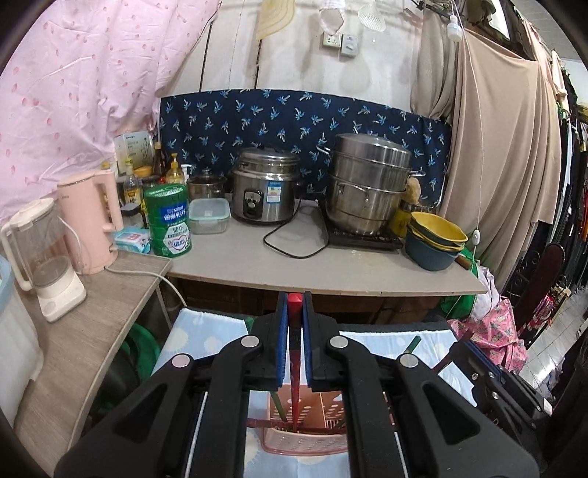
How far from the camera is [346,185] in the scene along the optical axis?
68.4 cm

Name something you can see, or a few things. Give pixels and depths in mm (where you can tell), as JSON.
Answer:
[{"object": "green tin", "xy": [169, 221], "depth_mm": 519}, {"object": "green chopstick", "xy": [279, 407]}, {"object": "side shelf", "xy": [92, 324]}, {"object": "pink slotted utensil basket", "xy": [305, 439]}, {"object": "rice cooker", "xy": [266, 191], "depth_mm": 742}, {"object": "counter", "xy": [331, 272], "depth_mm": 615}]

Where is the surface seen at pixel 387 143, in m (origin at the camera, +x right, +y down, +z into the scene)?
(0.284, -0.291, 0.606)

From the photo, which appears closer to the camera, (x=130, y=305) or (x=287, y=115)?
(x=130, y=305)

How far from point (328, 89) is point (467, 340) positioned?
1.121 m

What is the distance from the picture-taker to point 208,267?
566mm

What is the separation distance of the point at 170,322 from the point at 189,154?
780 millimetres

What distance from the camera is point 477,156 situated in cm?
76.0

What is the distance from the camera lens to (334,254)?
2.300 feet

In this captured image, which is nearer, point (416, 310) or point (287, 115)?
point (416, 310)

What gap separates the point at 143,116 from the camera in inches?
28.91

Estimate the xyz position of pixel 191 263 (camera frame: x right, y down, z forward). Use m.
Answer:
(-0.278, 0.067, 0.565)

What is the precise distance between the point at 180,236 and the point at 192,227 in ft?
0.391

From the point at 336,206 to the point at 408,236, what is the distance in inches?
11.36

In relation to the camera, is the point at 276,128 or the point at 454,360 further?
the point at 276,128

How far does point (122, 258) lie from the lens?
1.576 ft

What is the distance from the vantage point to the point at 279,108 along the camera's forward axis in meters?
0.859

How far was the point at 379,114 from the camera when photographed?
0.865 metres
